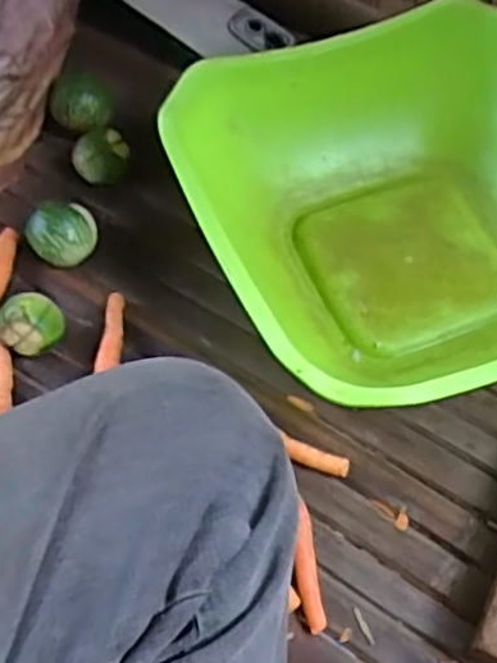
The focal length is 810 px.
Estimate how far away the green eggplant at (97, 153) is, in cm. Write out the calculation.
Edge pixels: (70, 155), (130, 155)
Physical size ≈ 4.5 cm
Size in pixels = 130 − 70 = 60 px
Distance from the camera = focal length × physical size ÷ size in pixels = 810 × 4.5 ÷ 60 = 60.8 cm
